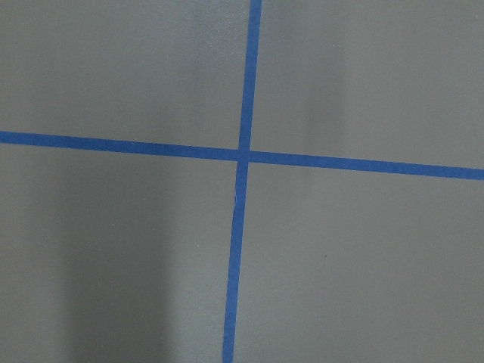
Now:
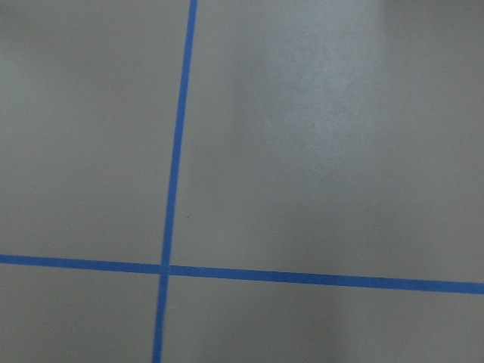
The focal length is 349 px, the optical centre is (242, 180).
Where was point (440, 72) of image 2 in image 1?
out of view
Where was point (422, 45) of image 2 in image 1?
out of view
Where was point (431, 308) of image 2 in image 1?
[83, 166]
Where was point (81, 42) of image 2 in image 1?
out of view
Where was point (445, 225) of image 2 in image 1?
[110, 77]
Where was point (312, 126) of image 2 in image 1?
out of view
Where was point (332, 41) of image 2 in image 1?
out of view
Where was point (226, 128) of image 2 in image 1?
out of view
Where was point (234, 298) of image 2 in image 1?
out of view
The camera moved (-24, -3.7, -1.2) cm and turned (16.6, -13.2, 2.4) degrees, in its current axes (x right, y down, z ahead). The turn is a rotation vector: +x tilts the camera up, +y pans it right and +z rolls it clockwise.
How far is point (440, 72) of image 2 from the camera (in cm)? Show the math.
In image 1: out of view, so can't triangulate
Depth ~ 37.7 cm
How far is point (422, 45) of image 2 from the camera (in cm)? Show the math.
In image 1: out of view, so can't triangulate
Depth ~ 38.8 cm
